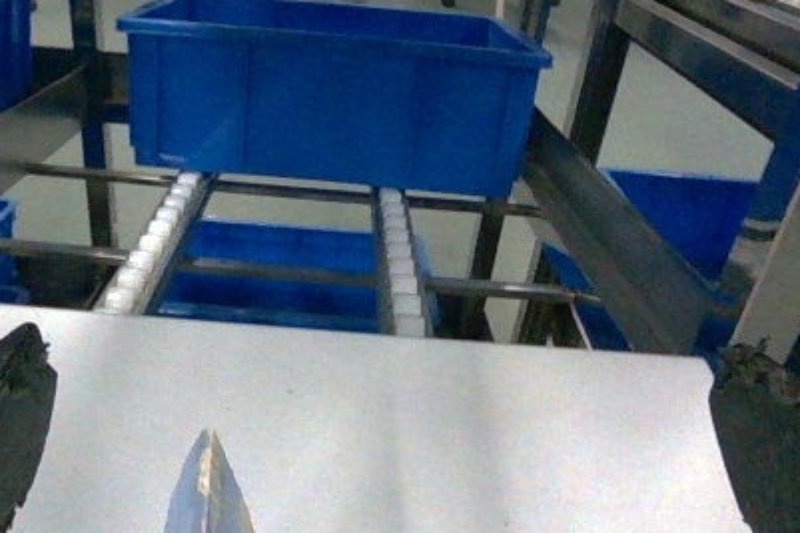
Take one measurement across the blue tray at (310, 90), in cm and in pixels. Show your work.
Actual size: about 44.2 cm
Edge pixels: (130, 75), (531, 109)
Size in pixels = sqrt((531 - 130)^2 + (109 - 75)^2) = 402 px
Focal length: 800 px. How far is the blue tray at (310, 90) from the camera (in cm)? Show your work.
Depth = focal length * actual size / size in pixels = 800 * 44.2 / 402 = 88.0 cm
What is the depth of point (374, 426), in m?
0.428
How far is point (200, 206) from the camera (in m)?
0.866
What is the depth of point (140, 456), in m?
0.402
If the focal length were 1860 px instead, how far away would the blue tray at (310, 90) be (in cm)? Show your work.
Depth = focal length * actual size / size in pixels = 1860 * 44.2 / 402 = 204.5 cm
